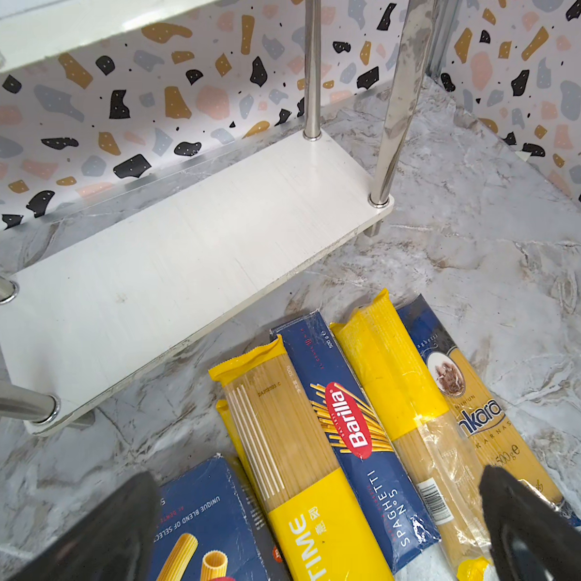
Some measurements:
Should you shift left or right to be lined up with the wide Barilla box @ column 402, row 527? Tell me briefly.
The wide Barilla box @ column 402, row 527 lies to the gripper's right.

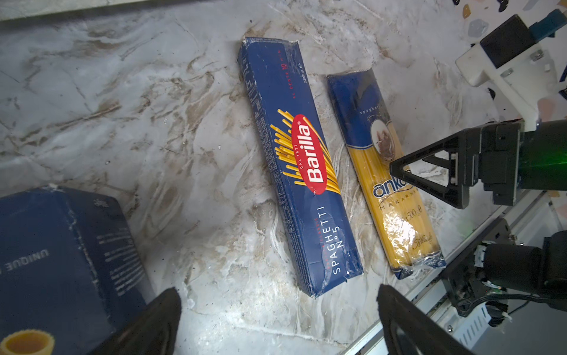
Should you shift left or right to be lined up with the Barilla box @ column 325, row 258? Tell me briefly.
The Barilla box @ column 325, row 258 lies to the gripper's right.

